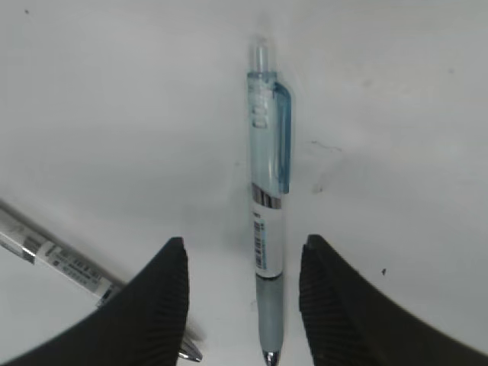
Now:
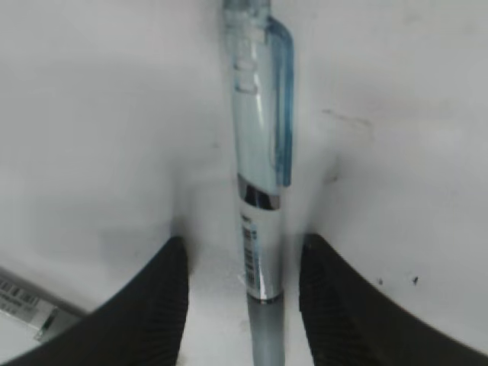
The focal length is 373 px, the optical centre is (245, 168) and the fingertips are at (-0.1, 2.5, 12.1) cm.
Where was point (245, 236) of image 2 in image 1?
[255, 228]
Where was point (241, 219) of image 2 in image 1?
[253, 215]
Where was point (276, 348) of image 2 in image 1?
[276, 318]
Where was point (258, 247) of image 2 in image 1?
[265, 236]
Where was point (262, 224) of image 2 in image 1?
[268, 219]
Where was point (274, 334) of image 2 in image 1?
[275, 307]
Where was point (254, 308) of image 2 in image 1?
[260, 285]
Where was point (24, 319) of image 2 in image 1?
[90, 290]
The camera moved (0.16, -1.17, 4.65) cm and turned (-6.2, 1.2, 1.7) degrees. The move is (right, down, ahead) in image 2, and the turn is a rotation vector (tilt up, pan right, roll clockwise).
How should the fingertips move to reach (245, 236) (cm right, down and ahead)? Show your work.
In image 1: (255, 228)
Lens distortion: small
With the camera's turn undone = (255, 228) rotated by (6.2, -1.2, -1.7) degrees = (248, 187)
Disparity in y = 187 - 236 = -49 px
Pixels from centre = 187 - 168 = 19 px
Depth = (focal length * move down - pixels from centre * move ahead) / disparity = (373 * (-1.17) - 19 * 4.65) / (-49) = (-436.41 - 88.35) / (-49) = -524.76 / (-49) = 10.7 cm
Right of the camera = (x - centre x) * depth / focal length = (245 - 245) * 10.7 / 373 = 0.0 cm
Down from the camera = (y - centre y) * depth / focal length = (236 - 168) * 10.7 / 373 = 2.0 cm
Offset = (right, down, depth) - fingertips = (0.0, 2.0, 10.7) - (-0.1, 2.5, 12.1) = (0.1, -0.5, -1.4) cm
Would the fingertips close on that exact spot? maybe
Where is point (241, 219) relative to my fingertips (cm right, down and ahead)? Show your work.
In image 1: (253, 215)
Lens distortion: small
With the camera's turn undone = (253, 215) rotated by (6.2, -1.2, -1.7) degrees = (246, 174)
Disparity in y = 174 - 219 = -45 px
Pixels from centre = 174 - 168 = 6 px
Depth = (focal length * move down - pixels from centre * move ahead) / disparity = (373 * (-1.17) - 6 * 4.65) / (-45) = (-436.41 - 27.9) / (-45) = -464.31 / (-45) = 10.3 cm
Right of the camera = (x - centre x) * depth / focal length = (241 - 245) * 10.3 / 373 = -0.1 cm
Down from the camera = (y - centre y) * depth / focal length = (219 - 168) * 10.3 / 373 = 1.4 cm
Offset = (right, down, depth) - fingertips = (-0.1, 1.4, 10.3) - (-0.1, 2.5, 12.1) = (0.0, -1.1, -1.8) cm
Would the fingertips close on that exact spot? maybe
